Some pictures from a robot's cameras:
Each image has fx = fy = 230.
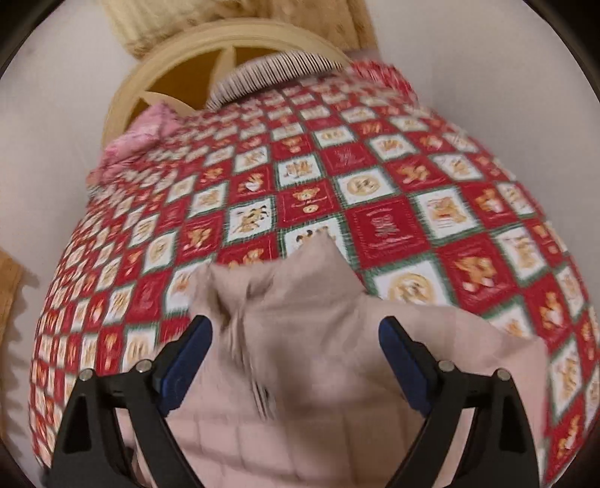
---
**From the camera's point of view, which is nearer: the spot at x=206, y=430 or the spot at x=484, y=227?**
spot at x=206, y=430

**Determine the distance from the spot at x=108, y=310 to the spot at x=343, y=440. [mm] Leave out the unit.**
447

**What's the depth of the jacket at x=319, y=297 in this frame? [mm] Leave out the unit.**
181

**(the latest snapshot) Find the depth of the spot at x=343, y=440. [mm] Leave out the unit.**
138

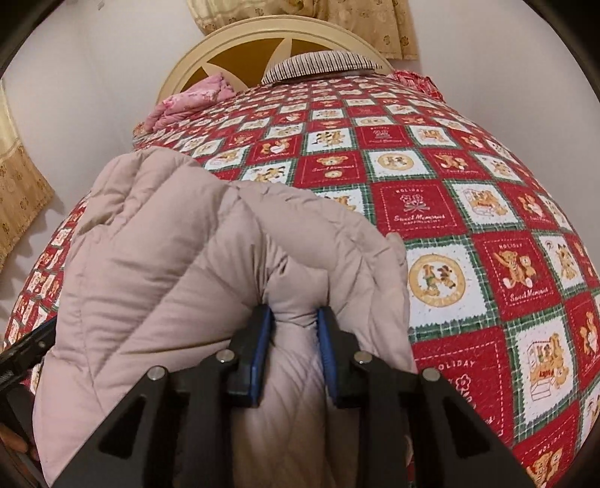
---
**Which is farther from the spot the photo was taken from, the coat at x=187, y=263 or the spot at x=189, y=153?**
spot at x=189, y=153

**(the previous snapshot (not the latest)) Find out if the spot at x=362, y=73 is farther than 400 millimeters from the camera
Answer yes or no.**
yes

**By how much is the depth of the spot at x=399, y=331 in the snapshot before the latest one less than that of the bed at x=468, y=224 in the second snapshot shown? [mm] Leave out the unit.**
88

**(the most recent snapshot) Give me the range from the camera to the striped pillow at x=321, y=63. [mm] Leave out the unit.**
884

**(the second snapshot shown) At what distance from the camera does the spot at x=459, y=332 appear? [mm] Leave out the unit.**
123

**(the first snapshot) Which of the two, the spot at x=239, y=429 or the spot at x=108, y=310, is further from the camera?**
spot at x=108, y=310

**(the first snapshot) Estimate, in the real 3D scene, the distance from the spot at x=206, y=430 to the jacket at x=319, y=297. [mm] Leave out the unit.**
179

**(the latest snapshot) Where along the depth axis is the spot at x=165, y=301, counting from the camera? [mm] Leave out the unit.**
88

